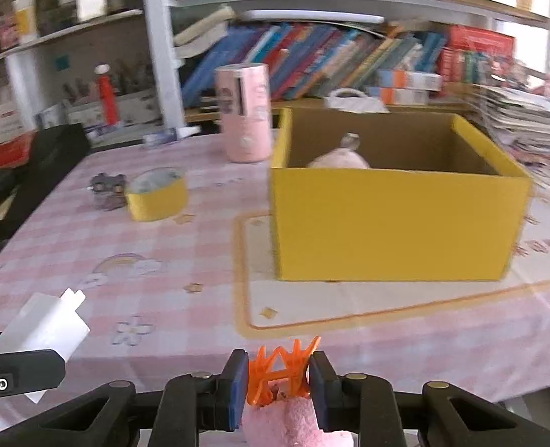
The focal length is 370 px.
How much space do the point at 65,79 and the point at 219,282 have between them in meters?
0.961

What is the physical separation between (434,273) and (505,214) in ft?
0.301

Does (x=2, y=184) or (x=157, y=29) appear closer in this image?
(x=2, y=184)

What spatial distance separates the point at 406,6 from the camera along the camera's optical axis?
0.834 metres

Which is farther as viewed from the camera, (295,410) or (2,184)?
(2,184)

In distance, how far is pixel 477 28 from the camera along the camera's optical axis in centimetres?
79.0

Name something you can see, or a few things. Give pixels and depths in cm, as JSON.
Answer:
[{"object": "pink checked table", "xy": [169, 259], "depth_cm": 40.6}, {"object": "yellow tape roll", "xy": [156, 196], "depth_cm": 46.8}, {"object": "black stand", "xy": [13, 189], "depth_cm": 60.3}, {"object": "open yellow box", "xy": [394, 224], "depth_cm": 31.5}, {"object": "pink cylinder", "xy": [244, 111], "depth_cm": 58.0}]

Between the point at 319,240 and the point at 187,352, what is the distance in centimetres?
15.0

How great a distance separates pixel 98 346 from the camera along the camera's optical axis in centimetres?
29.8

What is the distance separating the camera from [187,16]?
88.0 centimetres

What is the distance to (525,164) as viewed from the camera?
0.610 m

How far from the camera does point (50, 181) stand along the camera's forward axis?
2.051 ft

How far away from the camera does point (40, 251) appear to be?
0.442m

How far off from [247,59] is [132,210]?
1.605 ft

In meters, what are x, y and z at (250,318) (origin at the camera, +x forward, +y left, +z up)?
(0.321, 0.021, -0.083)

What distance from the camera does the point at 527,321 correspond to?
300 millimetres

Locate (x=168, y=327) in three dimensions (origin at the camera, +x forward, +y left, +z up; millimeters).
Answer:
(317, 96, -91)

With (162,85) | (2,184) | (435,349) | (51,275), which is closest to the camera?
(435,349)
